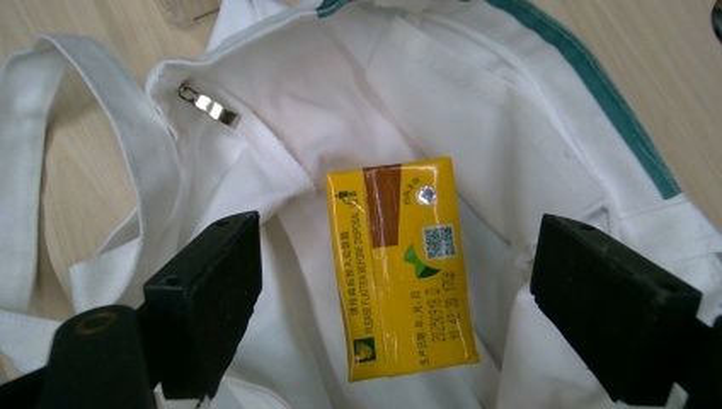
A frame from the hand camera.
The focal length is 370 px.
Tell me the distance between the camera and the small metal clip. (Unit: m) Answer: 0.199
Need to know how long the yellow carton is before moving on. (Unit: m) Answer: 0.062
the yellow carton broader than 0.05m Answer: no
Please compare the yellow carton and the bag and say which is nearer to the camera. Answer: yellow carton
